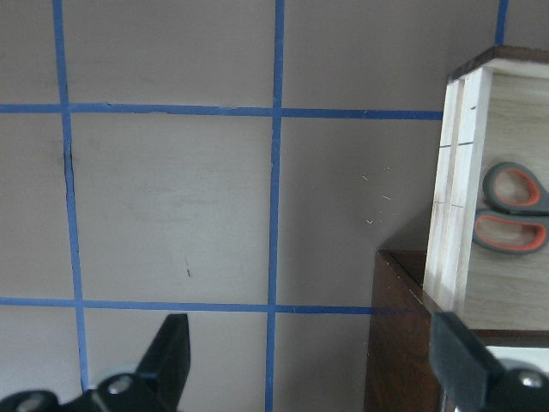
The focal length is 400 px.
Operator: to reach the scissors the gripper should move how much each direction in its frame
Answer in inches. No need to be exact.
Robot: 8 inches right, 1 inch up, 8 inches forward
